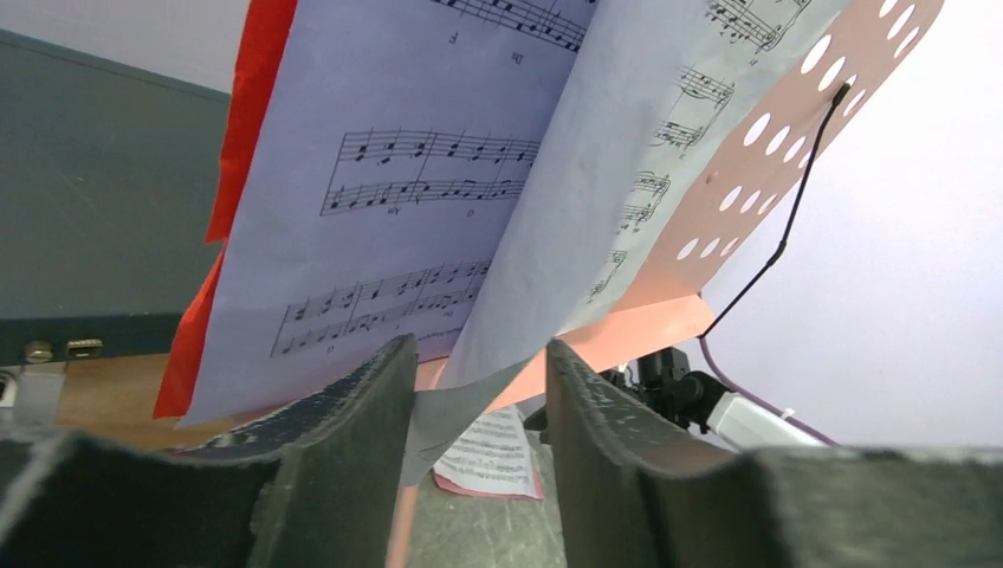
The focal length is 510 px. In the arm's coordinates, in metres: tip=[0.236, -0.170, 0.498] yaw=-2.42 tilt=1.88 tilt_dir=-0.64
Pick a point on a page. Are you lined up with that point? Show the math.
Page: pixel (419, 83)
Going straight down, the gripper lands: below the image
Error right in the image ≈ -0.050 m
Error up in the image ≈ 0.007 m
Image right, in the arm's axes = (cos(yaw), sin(yaw)) = (cos(-2.42), sin(-2.42)) = (-0.751, -0.661)
Image up, in the arm's axes = (-sin(yaw), cos(yaw)) = (0.661, -0.751)
Move = error right × image right + error up × image up = -0.050 × (-0.751, -0.661) + 0.007 × (0.661, -0.751) = (0.042, 0.028) m
Target = tip + move = (0.236, -0.170) + (0.042, 0.028) = (0.278, -0.142) m
Length of the move = √(0.042² + 0.028²) = 0.050 m
Lined up (within 0.02 m)? 0.050 ≥ 0.02, so no
